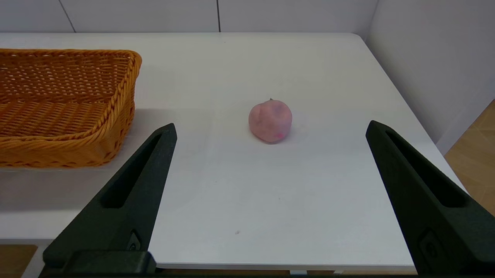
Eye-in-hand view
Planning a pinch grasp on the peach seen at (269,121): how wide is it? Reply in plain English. The span of the peach seen at (269,121) from edge to edge is 6.6 cm.
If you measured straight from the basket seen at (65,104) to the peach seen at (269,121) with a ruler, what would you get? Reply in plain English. As the crow flies, the basket seen at (65,104) to the peach seen at (269,121) is 37.2 cm.
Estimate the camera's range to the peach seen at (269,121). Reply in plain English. The distance from the camera to the peach seen at (269,121) is 36.5 cm.
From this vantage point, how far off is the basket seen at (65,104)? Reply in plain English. The basket seen at (65,104) appears at a camera distance of 44.8 cm.
